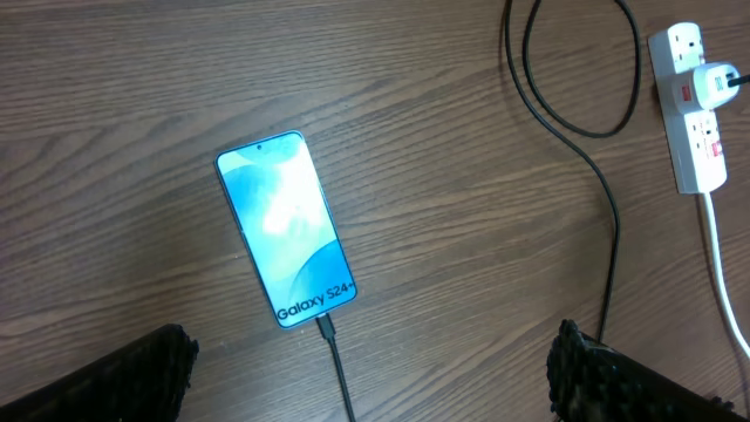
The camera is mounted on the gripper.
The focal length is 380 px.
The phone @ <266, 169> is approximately 2.9 in in width.
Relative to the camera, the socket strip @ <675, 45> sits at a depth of 17.5 in.
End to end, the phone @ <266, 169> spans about 6.2 in.
